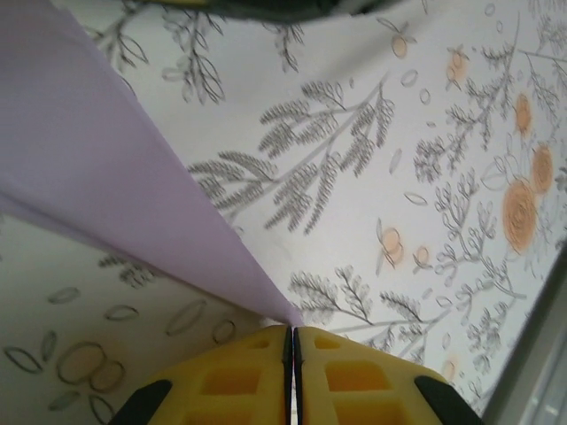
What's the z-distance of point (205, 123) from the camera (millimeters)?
That's 88 millimeters.
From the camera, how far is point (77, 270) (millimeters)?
About 72 millimeters from the camera.
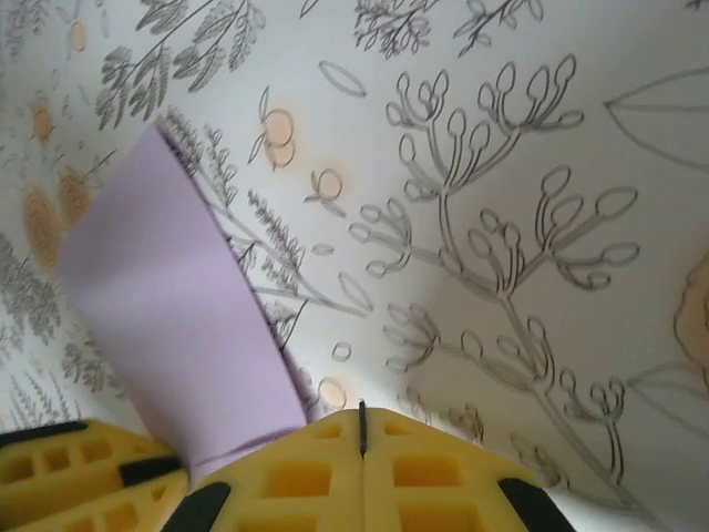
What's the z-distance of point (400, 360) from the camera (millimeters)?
That's 100 millimeters.
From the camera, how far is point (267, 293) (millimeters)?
About 121 millimeters from the camera.
